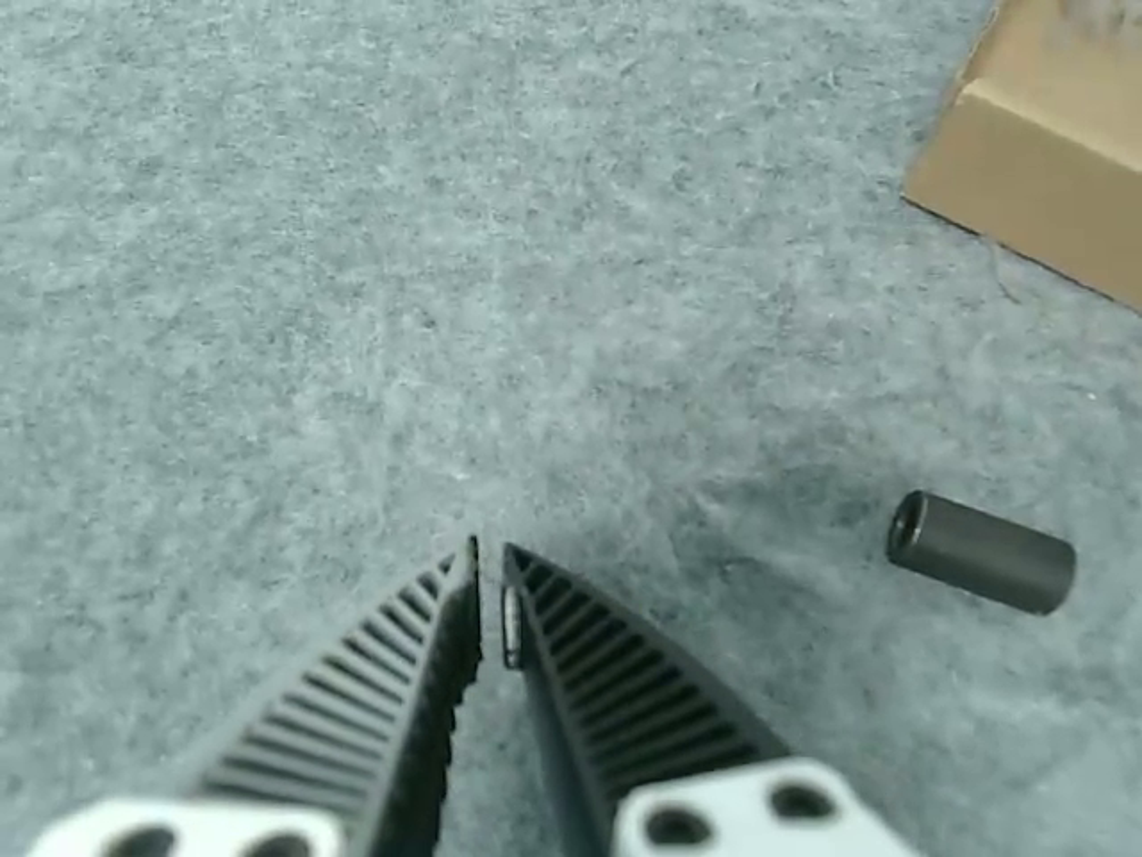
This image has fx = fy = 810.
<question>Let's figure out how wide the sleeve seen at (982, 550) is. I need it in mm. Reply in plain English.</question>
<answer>Side to side, the width of the sleeve seen at (982, 550) is about 17 mm.</answer>
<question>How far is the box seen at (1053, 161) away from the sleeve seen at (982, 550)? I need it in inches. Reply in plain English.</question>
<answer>The Euclidean distance from the box seen at (1053, 161) to the sleeve seen at (982, 550) measures 3.7 in.</answer>
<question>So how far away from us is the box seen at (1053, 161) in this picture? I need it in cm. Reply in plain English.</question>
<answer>Measured from the camera, the box seen at (1053, 161) is 19.0 cm away.</answer>
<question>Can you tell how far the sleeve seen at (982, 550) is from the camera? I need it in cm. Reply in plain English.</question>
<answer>The estimated depth of the sleeve seen at (982, 550) from the camera is 16.9 cm.</answer>
